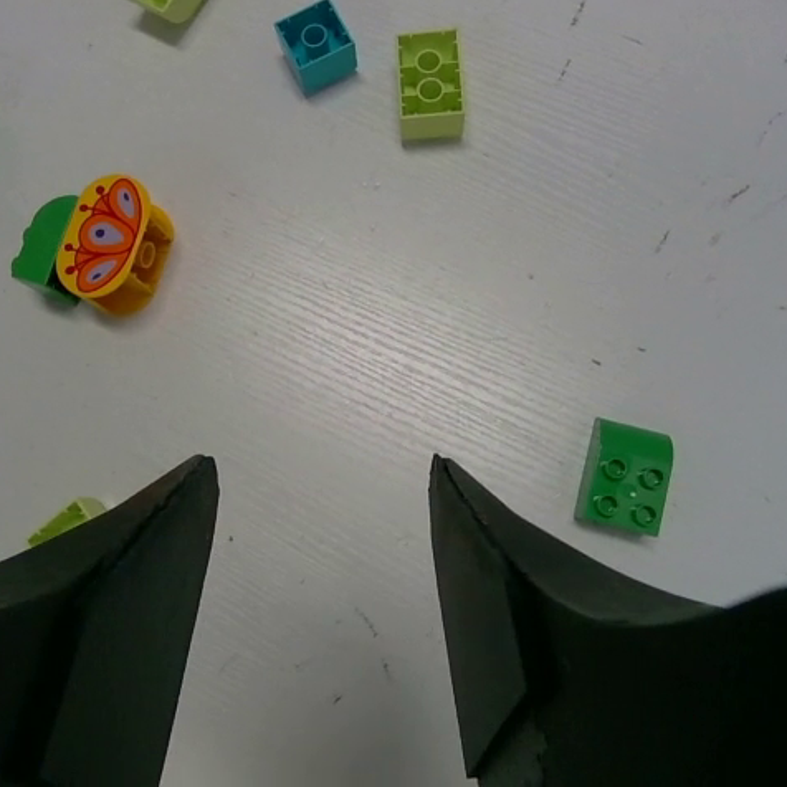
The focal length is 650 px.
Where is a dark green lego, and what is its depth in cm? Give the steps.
Location: (35, 265)
Edge pixels: (44, 206), (45, 295)
Apparent span = √((45 − 44)² + (295 − 206)²) = 89 px
Actual span ≈ 4.4 cm
Depth = focal length × actual span ÷ apparent span = 650 × 4.4 ÷ 89 = 32.1 cm
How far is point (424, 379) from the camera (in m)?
0.313
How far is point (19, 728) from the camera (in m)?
0.064
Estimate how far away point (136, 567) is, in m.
0.096
